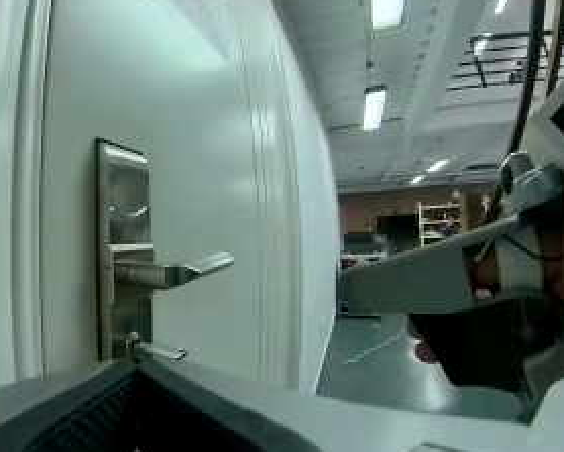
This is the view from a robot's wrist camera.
1. Distance of the plate at x=121, y=229 from the lens?
That's 0.248m.
2. Distance of pixel x=245, y=161 from the lens?
That's 0.645m.
3. Distance of pixel x=5, y=196 from the lens?
That's 0.135m.
4. Distance of pixel x=265, y=318 from the lens?
That's 0.753m.
5. Distance of pixel x=312, y=339 from the lens?
That's 1.676m.
6. Distance of pixel x=400, y=355 from the lens?
That's 2.603m.
